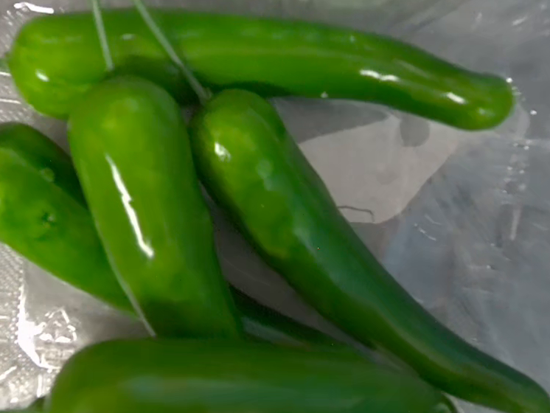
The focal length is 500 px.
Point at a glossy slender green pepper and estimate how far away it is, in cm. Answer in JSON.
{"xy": [264, 184], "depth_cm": 11.0}
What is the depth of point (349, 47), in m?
0.115
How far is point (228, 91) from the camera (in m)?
0.112
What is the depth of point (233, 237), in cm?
13.3
